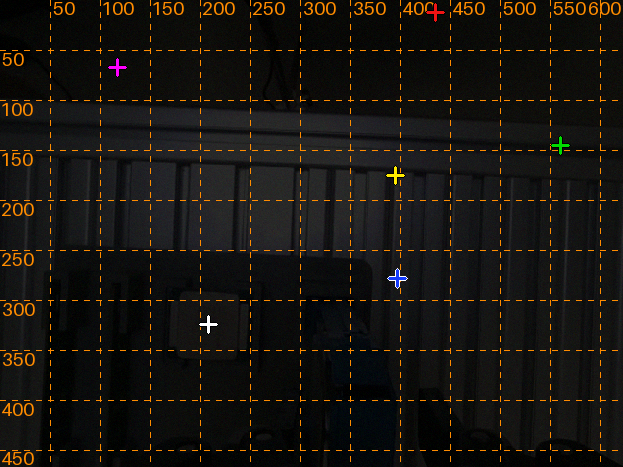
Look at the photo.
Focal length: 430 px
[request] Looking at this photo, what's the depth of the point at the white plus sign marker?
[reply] ~266 mm.
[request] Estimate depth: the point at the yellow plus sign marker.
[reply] ~288 mm.
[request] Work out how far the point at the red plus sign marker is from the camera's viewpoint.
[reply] ~1128 mm.
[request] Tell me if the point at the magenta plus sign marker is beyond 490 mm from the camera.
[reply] Yes.
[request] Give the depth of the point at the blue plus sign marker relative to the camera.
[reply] ~286 mm.
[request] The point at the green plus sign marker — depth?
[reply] ~287 mm.
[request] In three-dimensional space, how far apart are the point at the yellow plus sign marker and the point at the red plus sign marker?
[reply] ~1040 mm.
